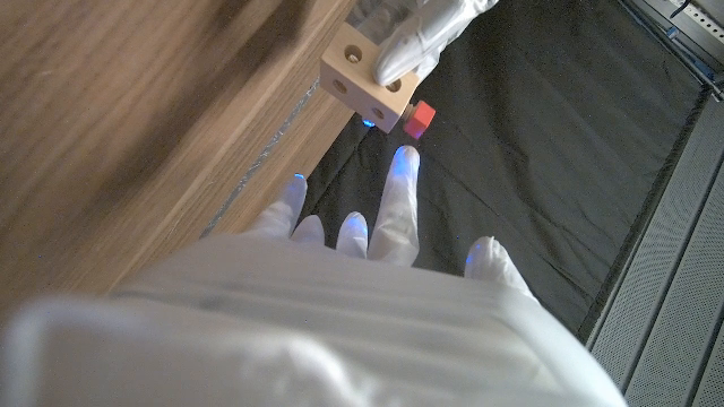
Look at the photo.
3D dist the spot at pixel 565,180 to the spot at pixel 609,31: 484 millimetres
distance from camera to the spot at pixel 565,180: 708 millimetres
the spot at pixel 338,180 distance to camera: 615 millimetres
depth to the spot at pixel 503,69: 715 millimetres
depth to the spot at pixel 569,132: 727 millimetres
